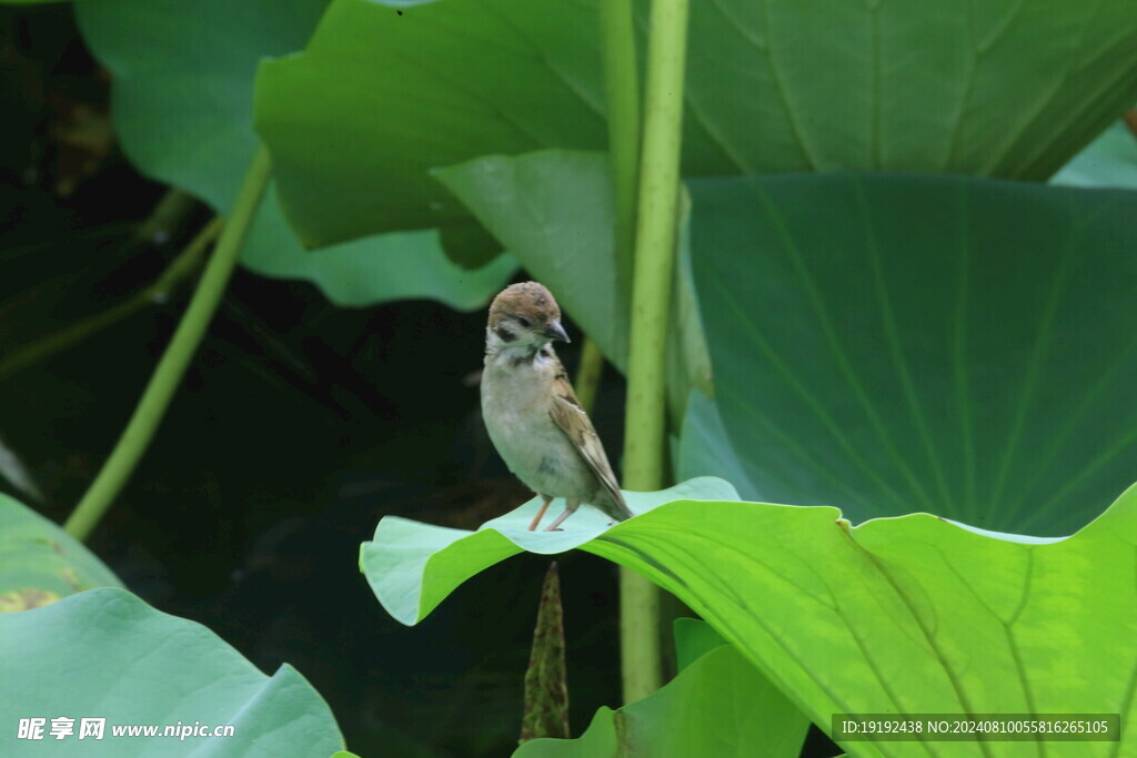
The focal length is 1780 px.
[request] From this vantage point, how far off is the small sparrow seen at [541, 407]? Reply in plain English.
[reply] The estimated depth of the small sparrow seen at [541, 407] from the camera is 74.9 centimeters.
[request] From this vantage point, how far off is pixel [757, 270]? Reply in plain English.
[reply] The estimated depth of pixel [757, 270] from the camera is 93.2 centimeters.
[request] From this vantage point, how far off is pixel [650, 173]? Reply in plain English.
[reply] The estimated depth of pixel [650, 173] from the camera is 82.1 centimeters.
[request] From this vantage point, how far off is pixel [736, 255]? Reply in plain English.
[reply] The estimated depth of pixel [736, 255] from the camera is 93.6 centimeters.
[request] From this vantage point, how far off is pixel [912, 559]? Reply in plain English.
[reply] The estimated depth of pixel [912, 559] from the camera is 62.9 centimeters.
